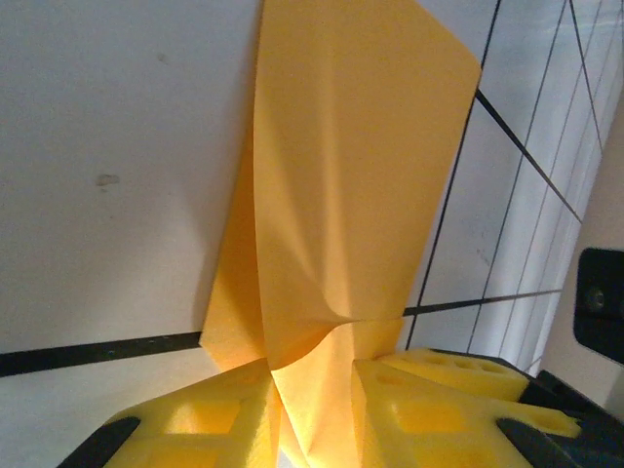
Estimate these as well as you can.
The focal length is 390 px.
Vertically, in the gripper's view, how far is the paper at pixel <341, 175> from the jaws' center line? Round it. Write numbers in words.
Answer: Up four centimetres.
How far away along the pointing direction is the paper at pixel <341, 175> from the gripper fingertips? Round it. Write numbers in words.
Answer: Four centimetres.
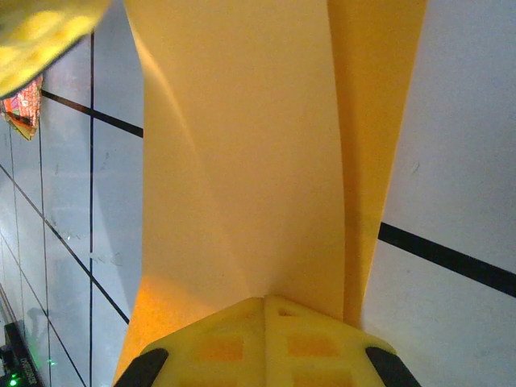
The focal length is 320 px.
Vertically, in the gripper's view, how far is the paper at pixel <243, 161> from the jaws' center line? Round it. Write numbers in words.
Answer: Up four centimetres.
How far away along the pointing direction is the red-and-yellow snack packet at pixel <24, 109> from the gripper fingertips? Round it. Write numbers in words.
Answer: Fourteen centimetres.
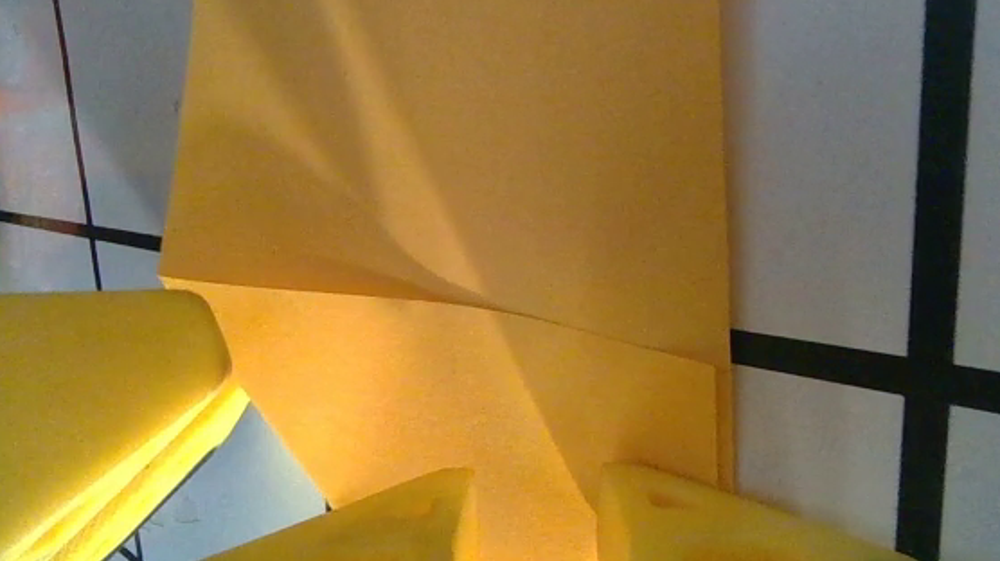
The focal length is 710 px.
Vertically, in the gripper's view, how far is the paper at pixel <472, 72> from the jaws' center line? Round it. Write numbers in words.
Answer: Up five centimetres.
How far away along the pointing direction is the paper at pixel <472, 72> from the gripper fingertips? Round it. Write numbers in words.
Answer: Three centimetres.
